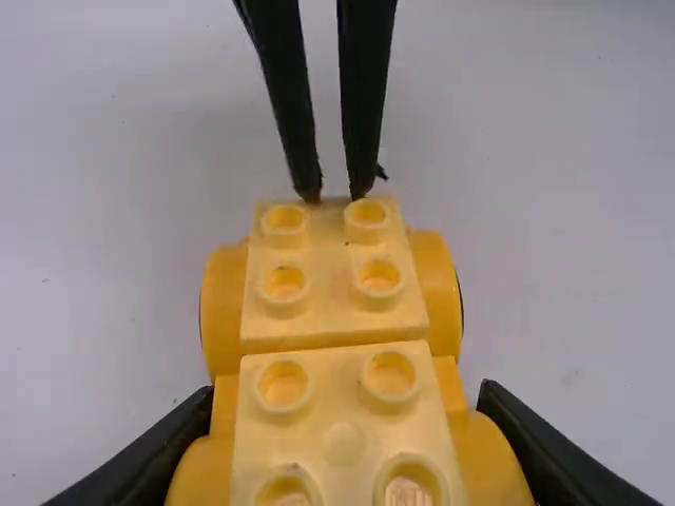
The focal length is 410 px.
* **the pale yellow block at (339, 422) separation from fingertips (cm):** 3.3
